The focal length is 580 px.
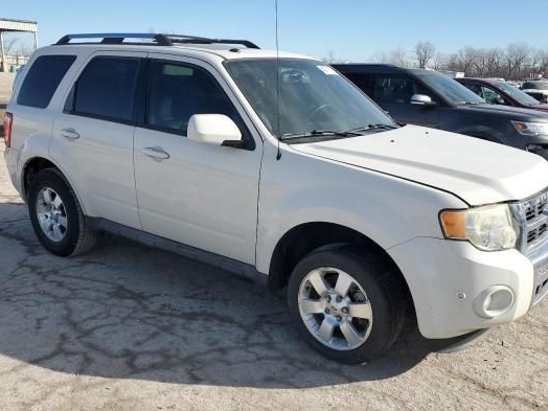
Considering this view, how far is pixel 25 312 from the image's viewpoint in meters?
4.27

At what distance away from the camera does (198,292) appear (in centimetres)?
469

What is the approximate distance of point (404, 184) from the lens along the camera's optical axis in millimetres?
3151

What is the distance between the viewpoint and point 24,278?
492cm

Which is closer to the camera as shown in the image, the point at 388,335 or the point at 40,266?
the point at 388,335

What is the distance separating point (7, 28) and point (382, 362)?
213ft

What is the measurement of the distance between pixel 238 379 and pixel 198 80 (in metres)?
2.11

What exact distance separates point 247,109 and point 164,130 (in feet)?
2.55

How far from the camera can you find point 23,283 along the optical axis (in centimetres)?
480

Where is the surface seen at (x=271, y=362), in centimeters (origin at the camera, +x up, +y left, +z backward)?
(-97, 2, -360)

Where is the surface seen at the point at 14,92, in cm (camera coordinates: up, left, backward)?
(109, 250, -565)

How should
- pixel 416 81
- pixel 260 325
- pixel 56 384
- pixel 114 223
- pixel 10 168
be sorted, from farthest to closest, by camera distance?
pixel 416 81, pixel 10 168, pixel 114 223, pixel 260 325, pixel 56 384

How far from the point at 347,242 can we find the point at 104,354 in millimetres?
1683

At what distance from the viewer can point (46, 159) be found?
529 cm

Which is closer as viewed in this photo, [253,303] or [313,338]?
[313,338]

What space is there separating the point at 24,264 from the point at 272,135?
9.41 feet

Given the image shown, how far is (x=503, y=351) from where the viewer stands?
3744mm

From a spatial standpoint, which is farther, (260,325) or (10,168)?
(10,168)

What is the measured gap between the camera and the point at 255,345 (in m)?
3.82

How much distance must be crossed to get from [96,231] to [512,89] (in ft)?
31.2

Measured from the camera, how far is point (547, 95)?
3148 centimetres

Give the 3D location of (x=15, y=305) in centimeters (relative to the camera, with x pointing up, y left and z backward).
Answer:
(-75, 193, -437)

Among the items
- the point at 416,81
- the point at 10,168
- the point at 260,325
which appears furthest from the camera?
the point at 416,81
